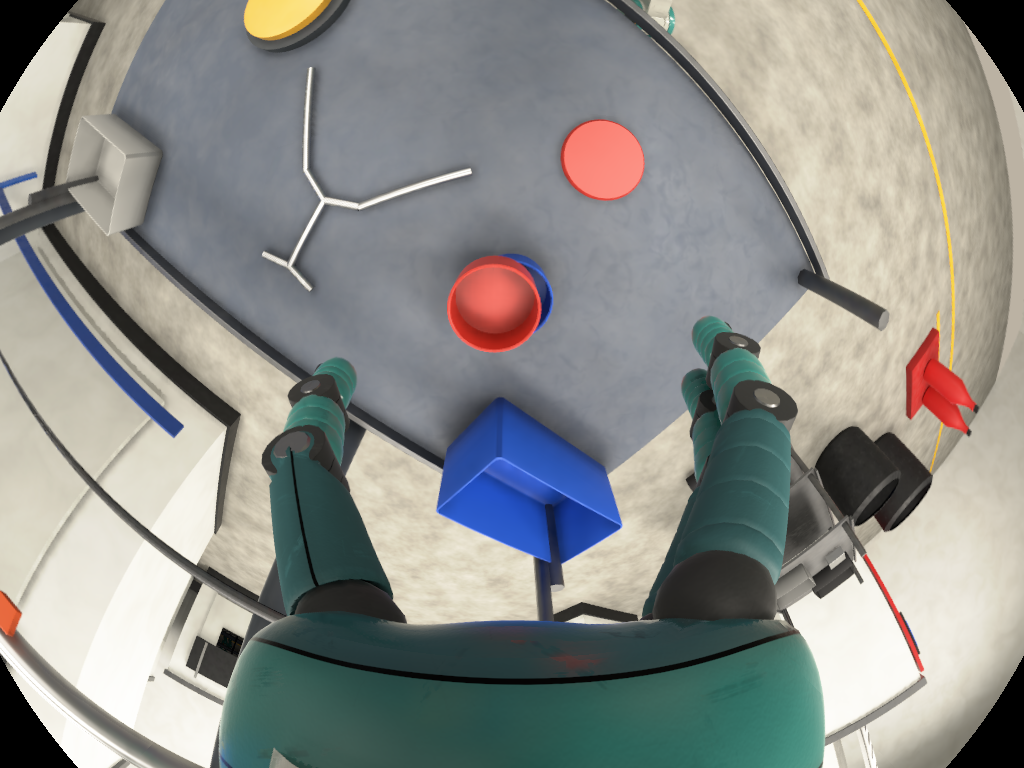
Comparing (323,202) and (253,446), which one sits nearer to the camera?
(323,202)

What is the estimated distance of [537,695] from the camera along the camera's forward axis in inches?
0.87

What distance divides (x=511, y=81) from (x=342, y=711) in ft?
1.606

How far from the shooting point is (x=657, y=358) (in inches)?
20.11

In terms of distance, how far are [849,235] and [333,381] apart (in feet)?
7.093

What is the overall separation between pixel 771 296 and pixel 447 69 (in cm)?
58.0

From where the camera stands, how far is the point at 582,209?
398mm

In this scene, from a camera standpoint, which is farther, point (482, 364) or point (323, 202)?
point (482, 364)

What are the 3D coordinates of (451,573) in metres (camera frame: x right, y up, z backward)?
(-0.453, -1.419, -2.327)

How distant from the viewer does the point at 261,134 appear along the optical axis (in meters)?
0.309

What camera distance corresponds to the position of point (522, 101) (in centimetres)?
32.4

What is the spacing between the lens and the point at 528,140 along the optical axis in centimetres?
35.1

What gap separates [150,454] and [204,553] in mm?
2914

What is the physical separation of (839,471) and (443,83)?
290.7 cm

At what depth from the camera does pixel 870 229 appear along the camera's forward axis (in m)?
1.027

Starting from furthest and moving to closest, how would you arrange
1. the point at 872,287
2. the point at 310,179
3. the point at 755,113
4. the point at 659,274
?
the point at 872,287 → the point at 755,113 → the point at 659,274 → the point at 310,179

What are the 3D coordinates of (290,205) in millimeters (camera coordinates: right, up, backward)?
(-306, 247, -371)

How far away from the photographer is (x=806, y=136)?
2.811 feet

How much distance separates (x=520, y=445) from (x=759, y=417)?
417 millimetres

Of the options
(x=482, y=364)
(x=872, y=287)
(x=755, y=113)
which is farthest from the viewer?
(x=872, y=287)

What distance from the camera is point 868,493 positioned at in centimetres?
134.6

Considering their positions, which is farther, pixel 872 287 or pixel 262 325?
pixel 872 287

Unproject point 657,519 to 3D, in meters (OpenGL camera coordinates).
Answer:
(0.957, -0.891, -2.045)
